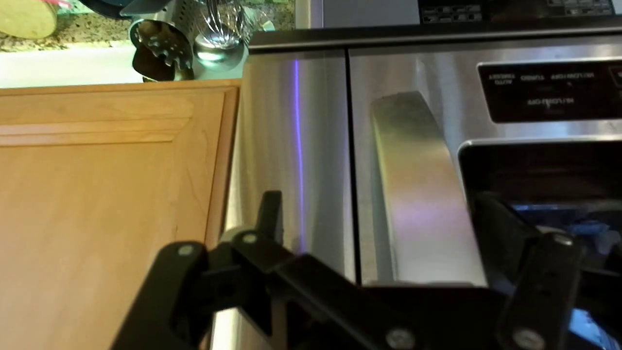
the point at column 339, row 77 depth estimate ... 25 centimeters
depth reading for the point at column 169, row 58 ... 63 centimeters
the point at column 60, row 49 camera distance ... 87 centimeters
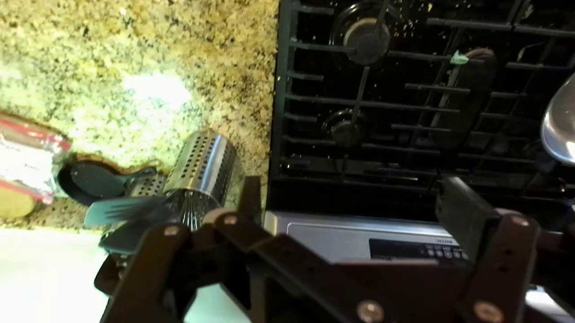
the point at column 362, row 297 depth estimate ... 7 centimeters
depth reading for the point at column 158, row 64 ... 64 centimeters
the point at column 210, row 23 camera distance ... 58 centimeters
